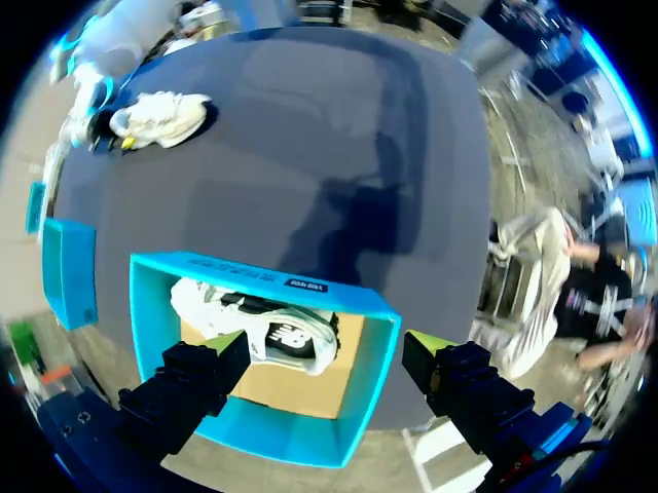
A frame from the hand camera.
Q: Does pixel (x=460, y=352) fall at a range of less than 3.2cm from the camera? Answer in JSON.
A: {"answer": false}
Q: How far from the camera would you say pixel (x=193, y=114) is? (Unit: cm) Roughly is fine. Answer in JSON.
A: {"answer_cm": 30}
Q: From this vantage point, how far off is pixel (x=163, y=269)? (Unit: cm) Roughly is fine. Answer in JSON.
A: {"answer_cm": 22}
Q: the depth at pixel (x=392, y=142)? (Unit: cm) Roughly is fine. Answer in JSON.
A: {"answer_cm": 36}
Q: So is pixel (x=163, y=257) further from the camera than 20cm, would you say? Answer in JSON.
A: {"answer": true}
